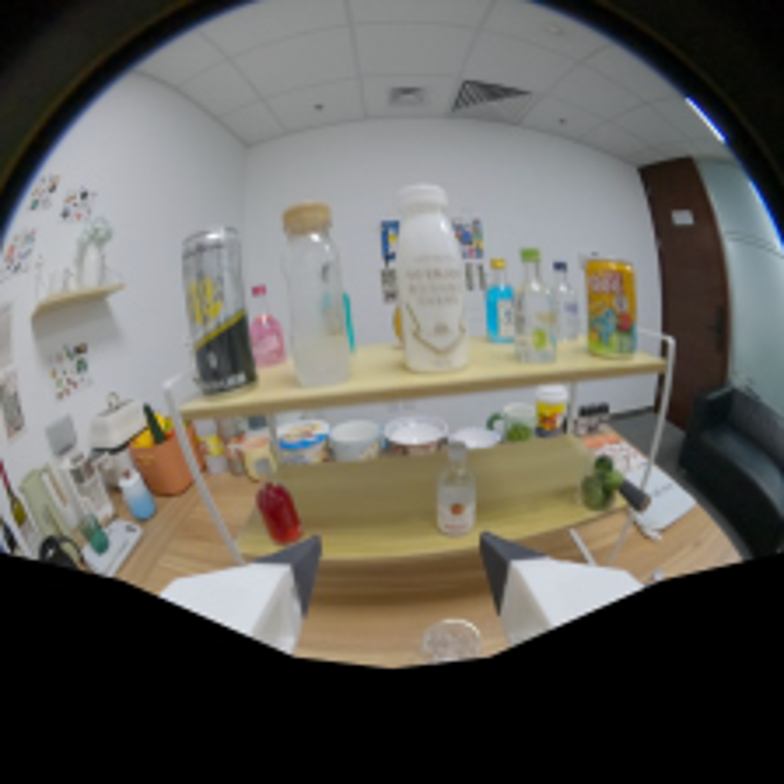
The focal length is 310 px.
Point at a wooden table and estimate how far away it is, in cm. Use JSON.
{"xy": [376, 617], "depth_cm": 33.5}
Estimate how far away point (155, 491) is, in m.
0.61
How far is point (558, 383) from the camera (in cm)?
21.5
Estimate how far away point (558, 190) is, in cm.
166.4
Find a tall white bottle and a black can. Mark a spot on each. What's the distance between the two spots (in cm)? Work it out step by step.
Tall white bottle: pixel (428, 278), depth ≈ 20.8 cm
Black can: pixel (218, 313), depth ≈ 20.9 cm
Offset in the image plane ≈ 16.5 cm
Depth offset = 20.9 - 20.8 = 0.1 cm
Total distance = √(offset in the image plane² + depth offset²) = √(16.5² + 0.1²) = 16.5 cm
